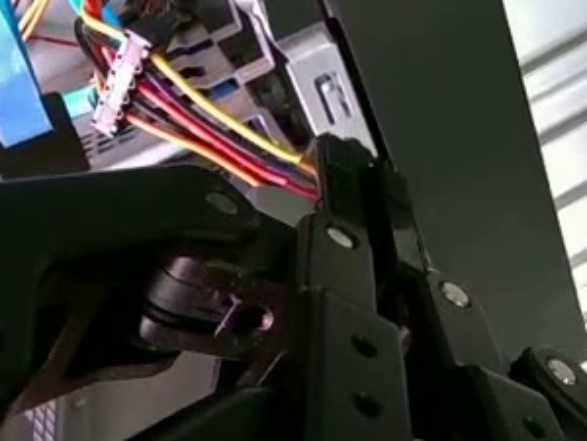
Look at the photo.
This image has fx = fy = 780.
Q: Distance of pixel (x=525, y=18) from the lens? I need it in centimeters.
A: Approximately 36.4 cm.
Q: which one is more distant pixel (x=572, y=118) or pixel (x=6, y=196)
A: Pixel (x=572, y=118).
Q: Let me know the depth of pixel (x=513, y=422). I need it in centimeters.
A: Approximately 9.3 cm.
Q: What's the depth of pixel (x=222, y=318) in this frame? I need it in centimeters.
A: Approximately 11.2 cm.
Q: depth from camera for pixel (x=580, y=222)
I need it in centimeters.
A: Approximately 42.1 cm.
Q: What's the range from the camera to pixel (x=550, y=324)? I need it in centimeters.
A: Approximately 21.1 cm.
